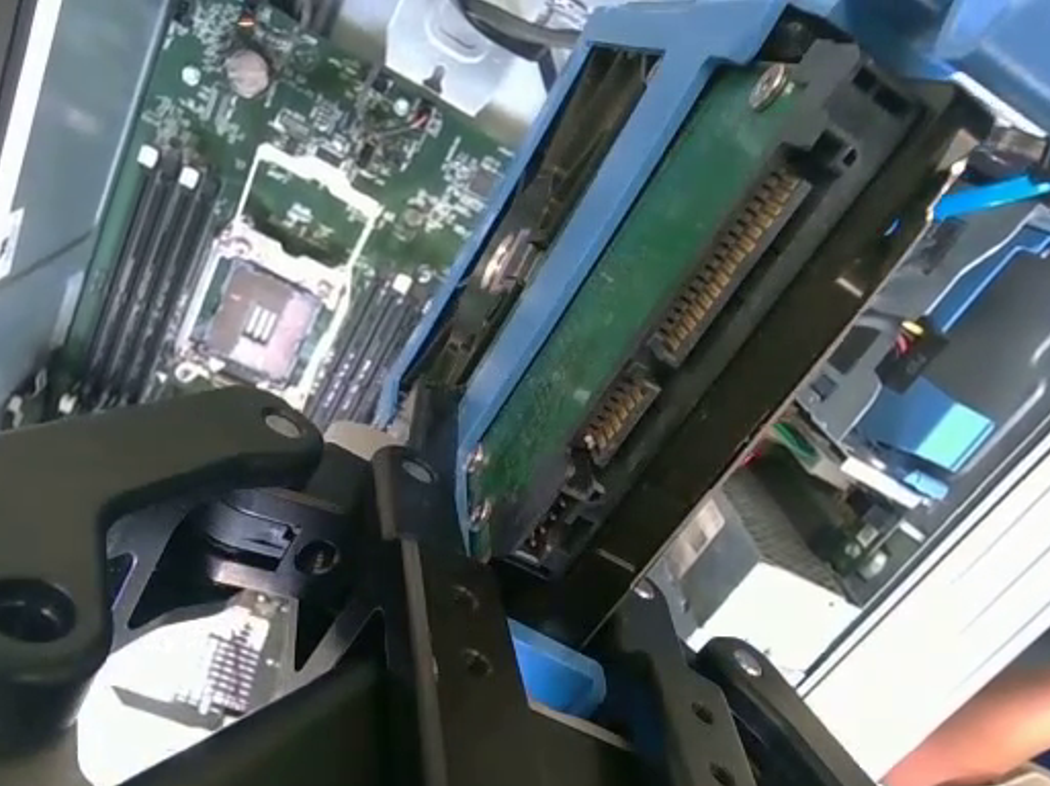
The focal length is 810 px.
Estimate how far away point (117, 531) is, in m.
0.08
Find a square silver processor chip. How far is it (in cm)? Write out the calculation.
Pixel: (265, 316)
Opposite edges: (239, 364), (280, 279)
Size in the image = sqrt((280 - 239)^2 + (364 - 279)^2) = 94 px
True size ≈ 5.4 cm
Depth = focal length * true size / size in the image = 810 * 5.4 / 94 = 46.5 cm
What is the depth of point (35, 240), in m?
0.34
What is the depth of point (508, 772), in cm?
7.0
